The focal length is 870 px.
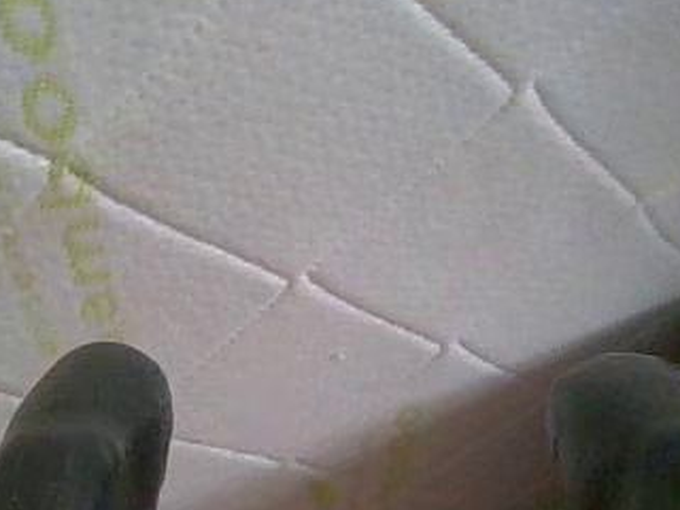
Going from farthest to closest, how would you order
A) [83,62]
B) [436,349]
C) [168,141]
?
[436,349] → [168,141] → [83,62]

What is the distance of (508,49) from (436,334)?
0.509 feet

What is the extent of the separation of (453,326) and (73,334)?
0.172 meters

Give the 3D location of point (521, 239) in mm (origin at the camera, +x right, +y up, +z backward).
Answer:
(74, 5, -359)

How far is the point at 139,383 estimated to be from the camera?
3.53 inches

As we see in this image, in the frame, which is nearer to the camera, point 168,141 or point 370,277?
point 168,141

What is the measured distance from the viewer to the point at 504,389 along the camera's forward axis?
46.4cm

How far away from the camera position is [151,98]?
245mm

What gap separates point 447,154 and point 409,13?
6.3 centimetres

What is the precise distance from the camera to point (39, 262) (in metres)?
0.278

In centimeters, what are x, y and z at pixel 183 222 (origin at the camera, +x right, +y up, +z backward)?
(-5.2, 1.0, -28.5)

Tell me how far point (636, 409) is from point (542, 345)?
36.0cm

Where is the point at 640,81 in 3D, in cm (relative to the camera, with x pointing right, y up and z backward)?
(10.3, 5.9, -31.0)

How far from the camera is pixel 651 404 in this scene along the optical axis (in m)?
0.084

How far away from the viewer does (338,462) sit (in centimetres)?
46.7

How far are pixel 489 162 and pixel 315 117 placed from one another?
0.076m

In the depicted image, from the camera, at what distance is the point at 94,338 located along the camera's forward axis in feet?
1.034

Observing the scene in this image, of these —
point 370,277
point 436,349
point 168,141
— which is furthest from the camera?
point 436,349

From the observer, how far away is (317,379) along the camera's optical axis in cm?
39.0

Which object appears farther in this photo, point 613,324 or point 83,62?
point 613,324

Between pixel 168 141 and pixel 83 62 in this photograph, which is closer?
pixel 83 62

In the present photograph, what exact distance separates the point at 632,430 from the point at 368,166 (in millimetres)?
219

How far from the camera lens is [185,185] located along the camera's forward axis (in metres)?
0.274
